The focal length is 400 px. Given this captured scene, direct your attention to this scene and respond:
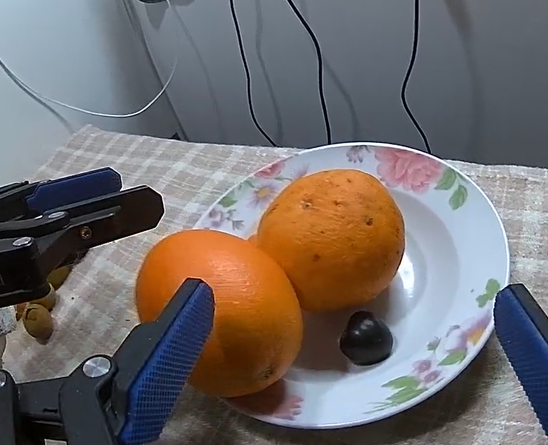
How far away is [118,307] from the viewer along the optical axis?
26.3cm

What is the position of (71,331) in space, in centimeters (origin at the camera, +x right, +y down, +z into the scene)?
(-15.2, 8.2, 26.0)

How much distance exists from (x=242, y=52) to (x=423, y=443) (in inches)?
19.52

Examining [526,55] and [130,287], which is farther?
[526,55]

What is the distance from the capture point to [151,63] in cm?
61.3

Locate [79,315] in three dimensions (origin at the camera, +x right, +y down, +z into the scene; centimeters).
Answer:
(-14.8, 7.2, 26.8)

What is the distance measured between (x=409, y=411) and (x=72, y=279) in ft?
0.88

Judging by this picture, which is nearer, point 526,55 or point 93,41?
point 526,55

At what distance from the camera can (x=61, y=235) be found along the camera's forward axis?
133mm

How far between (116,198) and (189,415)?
4.67 inches

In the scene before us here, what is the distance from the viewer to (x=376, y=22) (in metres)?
0.38

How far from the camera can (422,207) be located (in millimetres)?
217

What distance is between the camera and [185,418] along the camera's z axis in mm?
193

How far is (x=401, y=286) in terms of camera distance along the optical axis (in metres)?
0.20

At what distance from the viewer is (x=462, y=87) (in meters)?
0.39

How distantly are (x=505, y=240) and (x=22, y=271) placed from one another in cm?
20.0
